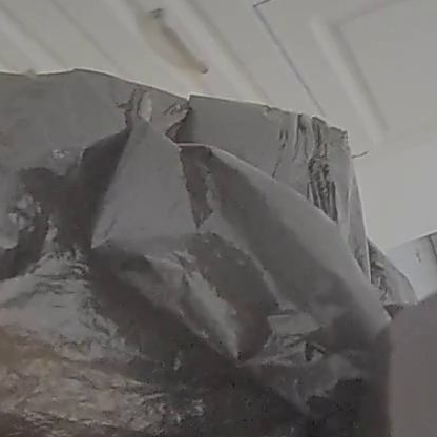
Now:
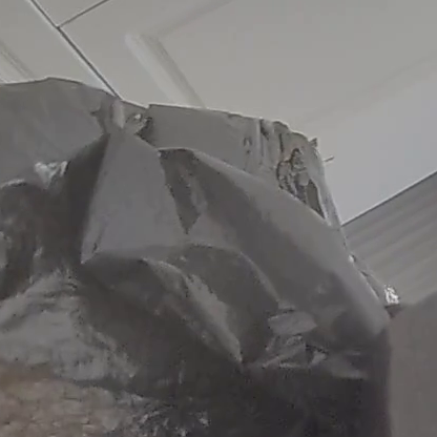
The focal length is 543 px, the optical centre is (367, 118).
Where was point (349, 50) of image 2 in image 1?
out of view
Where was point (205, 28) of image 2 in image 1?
[380, 21]
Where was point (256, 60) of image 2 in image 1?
[421, 54]
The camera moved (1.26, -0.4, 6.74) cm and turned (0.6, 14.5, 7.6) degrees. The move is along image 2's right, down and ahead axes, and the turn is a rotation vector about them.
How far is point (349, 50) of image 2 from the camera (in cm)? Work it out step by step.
In image 1: out of view, so can't triangulate
Estimated depth ≈ 72.9 cm
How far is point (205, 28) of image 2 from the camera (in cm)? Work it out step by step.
In image 1: (380, 21)
Lens distortion: too large to triangulate
Estimated depth ≈ 58.3 cm
